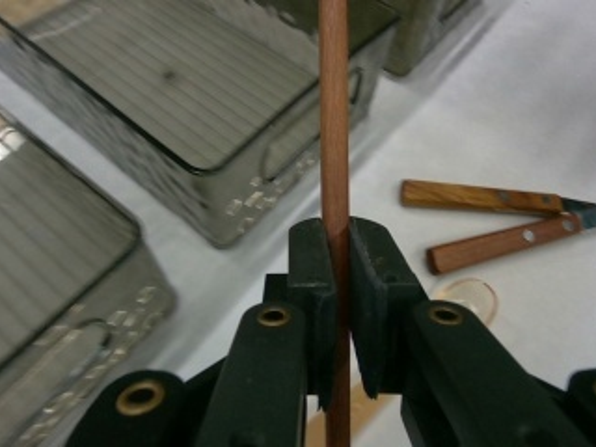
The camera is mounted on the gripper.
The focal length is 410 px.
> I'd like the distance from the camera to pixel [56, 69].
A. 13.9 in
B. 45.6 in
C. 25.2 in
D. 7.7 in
D
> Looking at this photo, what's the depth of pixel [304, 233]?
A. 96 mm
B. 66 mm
A
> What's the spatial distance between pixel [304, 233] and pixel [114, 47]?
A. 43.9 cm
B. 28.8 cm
B
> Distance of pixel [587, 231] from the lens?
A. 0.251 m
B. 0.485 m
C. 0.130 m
A
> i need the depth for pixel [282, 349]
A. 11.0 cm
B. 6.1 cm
B
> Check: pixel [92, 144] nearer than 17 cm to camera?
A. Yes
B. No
B
